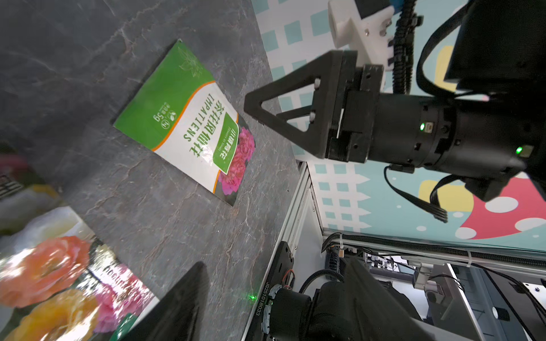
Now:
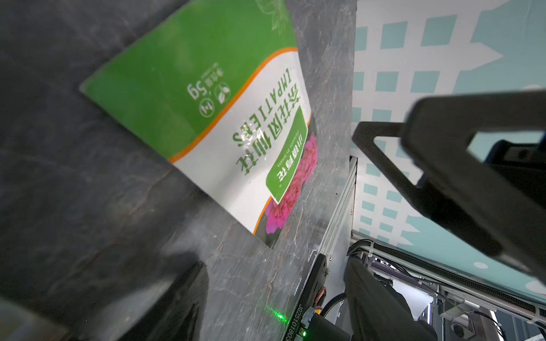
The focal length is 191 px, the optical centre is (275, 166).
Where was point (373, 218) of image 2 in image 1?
[334, 211]
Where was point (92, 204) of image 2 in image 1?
[102, 175]
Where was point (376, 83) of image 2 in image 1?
[300, 102]
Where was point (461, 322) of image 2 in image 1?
[431, 289]
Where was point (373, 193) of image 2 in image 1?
[327, 188]
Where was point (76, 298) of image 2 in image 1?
[97, 219]
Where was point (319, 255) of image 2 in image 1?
[281, 242]
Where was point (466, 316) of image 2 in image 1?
[433, 282]
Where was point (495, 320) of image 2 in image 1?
[455, 278]
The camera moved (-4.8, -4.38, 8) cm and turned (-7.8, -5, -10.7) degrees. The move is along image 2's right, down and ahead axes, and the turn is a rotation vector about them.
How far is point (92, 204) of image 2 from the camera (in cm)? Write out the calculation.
In image 1: (102, 175)
Lens distortion: small
Corrected for the turn = (102, 175) rotated by (7.8, 5, 10.7) degrees = (132, 120)
Shift in y = 120 - 204 = -84 px
Pixels from centre = 120 - 166 = -46 px
Depth = (focal length · move down - pixels from centre · move ahead) / shift = (191 · (-4.38) - (-46) · 8) / (-84) = (-836.58 - (-368)) / (-84) = -468.58 / (-84) = 5.6 cm
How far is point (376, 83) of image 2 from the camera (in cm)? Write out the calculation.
In image 1: (300, 102)
Lens distortion: small, but non-square pixels can throw off triangulation
Depth by eye ≈ 32.2 cm
